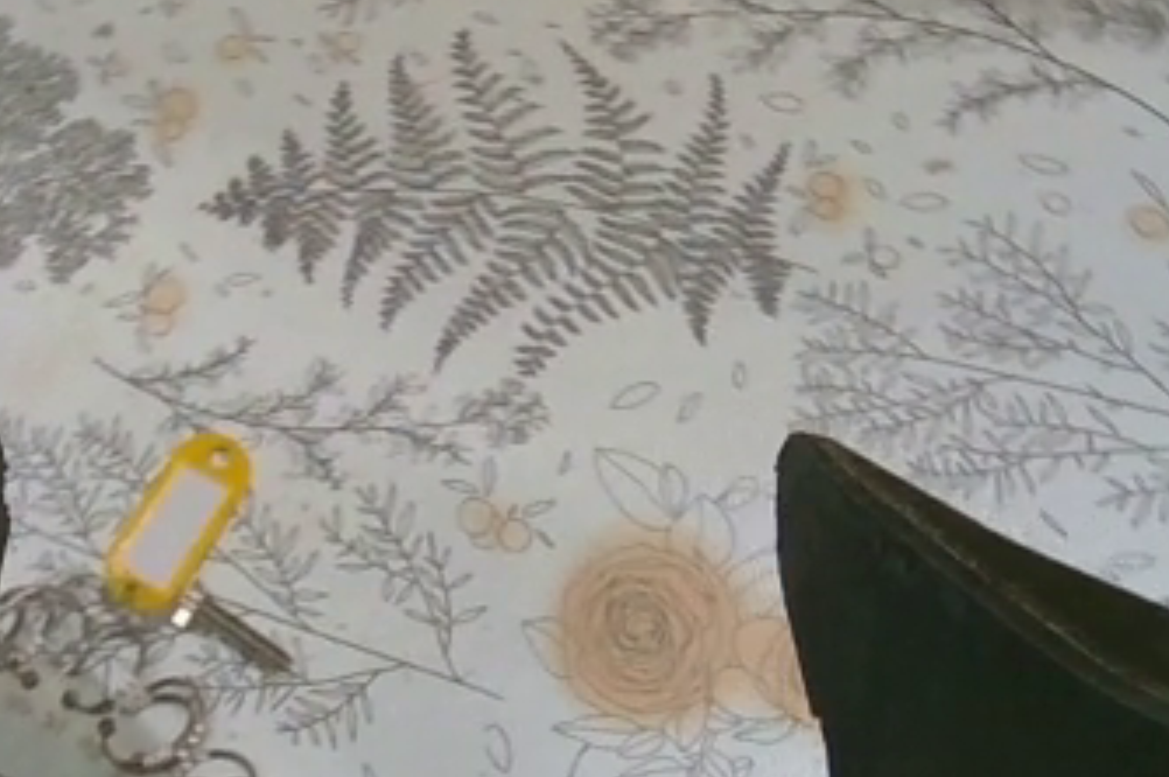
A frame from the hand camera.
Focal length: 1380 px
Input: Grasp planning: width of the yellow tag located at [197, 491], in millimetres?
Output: 23 mm
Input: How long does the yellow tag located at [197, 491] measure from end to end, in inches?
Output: 1.9 in
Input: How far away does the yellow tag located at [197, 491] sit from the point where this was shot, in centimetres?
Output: 35.0 cm
